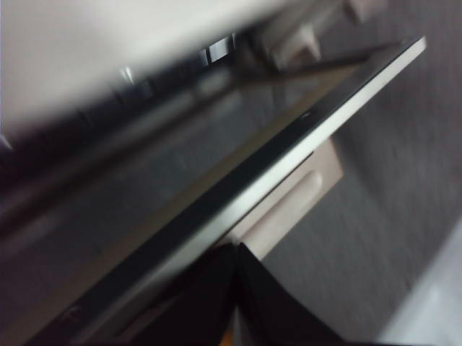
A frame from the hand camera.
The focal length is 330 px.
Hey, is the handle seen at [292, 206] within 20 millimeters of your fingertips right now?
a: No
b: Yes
a: No

